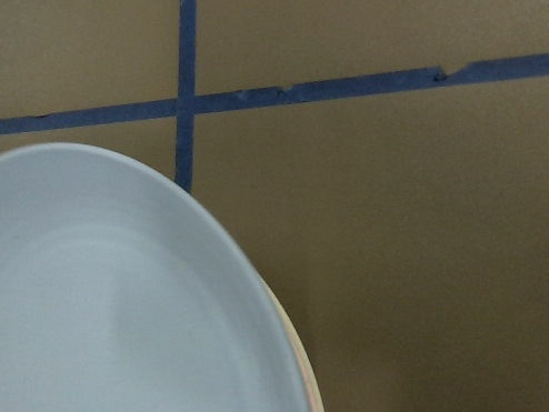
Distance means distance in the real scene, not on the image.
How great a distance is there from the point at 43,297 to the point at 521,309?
195 mm

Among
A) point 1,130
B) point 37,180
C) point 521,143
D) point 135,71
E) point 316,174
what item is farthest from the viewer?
point 1,130

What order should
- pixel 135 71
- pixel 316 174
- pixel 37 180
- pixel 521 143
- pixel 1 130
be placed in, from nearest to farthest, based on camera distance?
pixel 37 180 < pixel 521 143 < pixel 316 174 < pixel 135 71 < pixel 1 130

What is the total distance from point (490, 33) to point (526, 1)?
0.020 meters

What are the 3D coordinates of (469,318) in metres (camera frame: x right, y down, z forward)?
(0.081, 0.047, 0.218)

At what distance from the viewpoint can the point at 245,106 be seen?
0.262 metres

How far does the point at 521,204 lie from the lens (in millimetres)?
218

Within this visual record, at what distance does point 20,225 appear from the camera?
0.204 metres

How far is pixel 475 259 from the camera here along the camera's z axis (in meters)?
0.220

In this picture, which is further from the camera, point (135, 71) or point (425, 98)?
point (135, 71)

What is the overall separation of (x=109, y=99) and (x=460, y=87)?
0.605ft

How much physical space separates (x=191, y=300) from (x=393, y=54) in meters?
0.146

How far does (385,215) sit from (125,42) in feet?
0.575

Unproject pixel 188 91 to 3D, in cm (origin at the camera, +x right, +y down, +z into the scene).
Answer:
(-4.6, -6.1, 27.2)

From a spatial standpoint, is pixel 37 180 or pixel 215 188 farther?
pixel 215 188

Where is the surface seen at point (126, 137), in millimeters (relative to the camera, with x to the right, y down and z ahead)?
(-81, -38, 278)

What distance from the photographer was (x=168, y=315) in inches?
7.65

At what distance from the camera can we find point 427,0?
242mm

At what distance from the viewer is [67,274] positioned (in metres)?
0.205

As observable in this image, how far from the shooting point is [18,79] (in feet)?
1.013

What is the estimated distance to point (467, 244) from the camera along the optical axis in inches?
8.74

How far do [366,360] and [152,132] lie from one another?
0.157 m

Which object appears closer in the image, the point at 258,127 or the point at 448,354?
the point at 448,354
